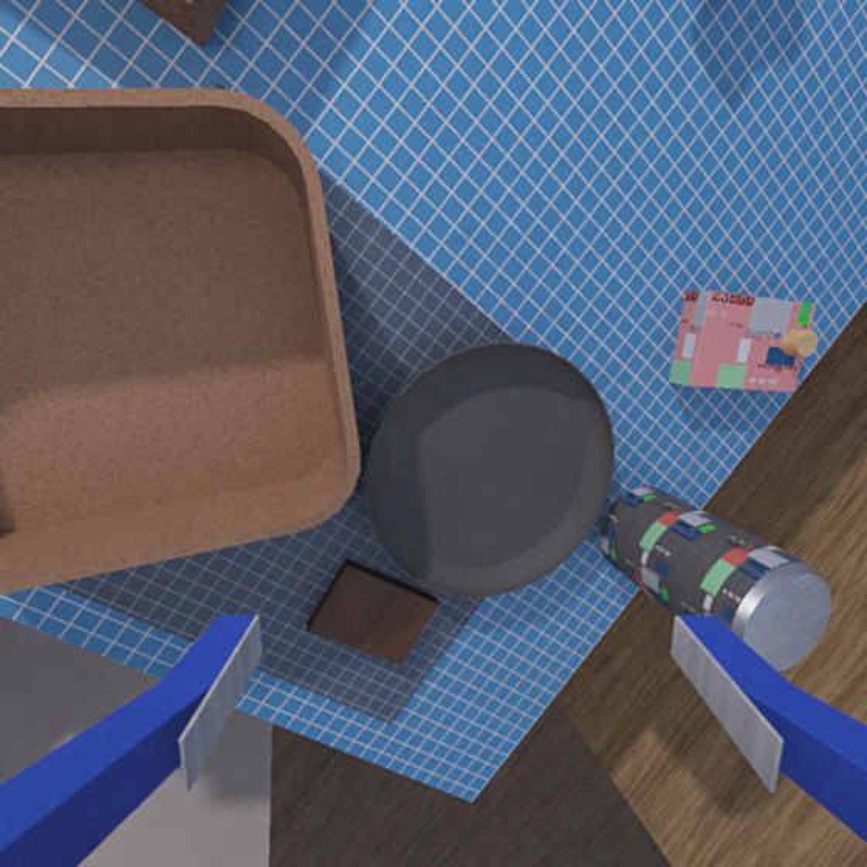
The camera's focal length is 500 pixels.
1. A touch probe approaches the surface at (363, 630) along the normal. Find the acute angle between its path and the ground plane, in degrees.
90°
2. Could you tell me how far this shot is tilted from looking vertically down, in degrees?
22°
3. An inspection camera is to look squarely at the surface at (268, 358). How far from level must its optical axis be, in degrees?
90°
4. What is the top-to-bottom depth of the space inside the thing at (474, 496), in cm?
1.6cm
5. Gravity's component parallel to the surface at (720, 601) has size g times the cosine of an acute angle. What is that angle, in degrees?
0°
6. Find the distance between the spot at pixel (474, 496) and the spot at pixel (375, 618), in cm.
9.9cm
